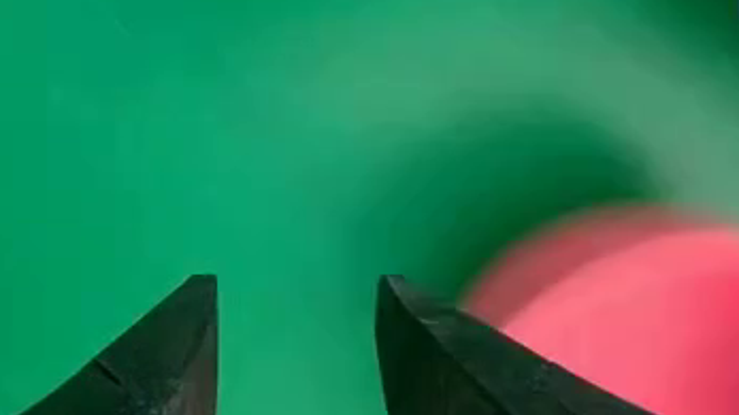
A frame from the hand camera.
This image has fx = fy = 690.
i need the depth for the spot at [407, 222]
[m] Answer in JSON.
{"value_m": 0.253}

i need the depth for the spot at [231, 111]
[m] Answer in JSON.
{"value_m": 0.231}

i need the depth for the spot at [130, 333]
[m] Answer in JSON.
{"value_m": 0.080}

i need the depth for the spot at [546, 84]
[m] Answer in JSON.
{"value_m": 0.236}

i need the depth for the spot at [388, 313]
[m] Answer in JSON.
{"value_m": 0.102}

i need the depth for the spot at [603, 207]
[m] Answer in JSON.
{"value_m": 0.257}

In three-dimensional space, how far apart are the spot at [130, 333] and the spot at [388, 313] in m? Answer in JSON.
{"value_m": 0.038}

